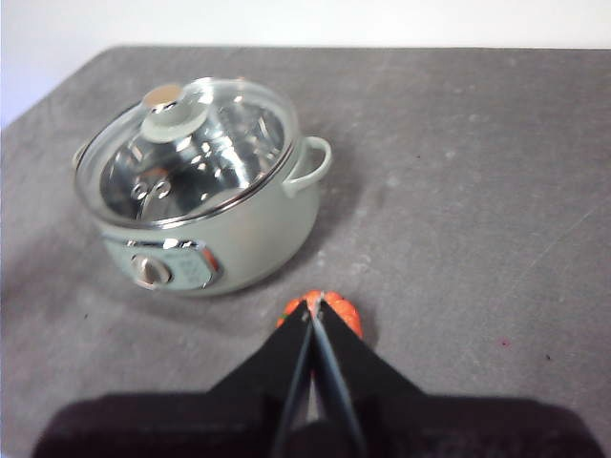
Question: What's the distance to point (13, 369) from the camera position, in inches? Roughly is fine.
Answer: 19 in or so.

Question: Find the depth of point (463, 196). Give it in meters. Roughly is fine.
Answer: 0.52 m, roughly.

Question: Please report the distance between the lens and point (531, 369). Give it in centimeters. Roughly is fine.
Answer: Depth: 38 cm.

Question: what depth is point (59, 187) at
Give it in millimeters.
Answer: I'd say 680 mm.

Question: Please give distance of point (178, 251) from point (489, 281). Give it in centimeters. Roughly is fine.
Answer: I'd say 31 cm.

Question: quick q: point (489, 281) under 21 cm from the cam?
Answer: Nope.

